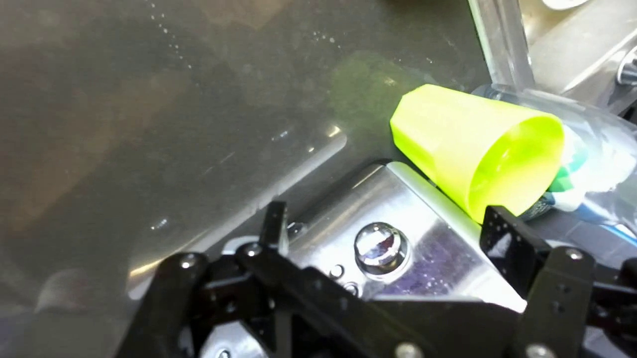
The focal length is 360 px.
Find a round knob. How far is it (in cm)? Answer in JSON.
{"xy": [381, 245], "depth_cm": 24.8}
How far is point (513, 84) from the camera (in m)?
0.373
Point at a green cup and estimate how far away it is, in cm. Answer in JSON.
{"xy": [483, 143], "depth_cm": 23.4}
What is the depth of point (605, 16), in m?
0.458
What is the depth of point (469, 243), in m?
0.238
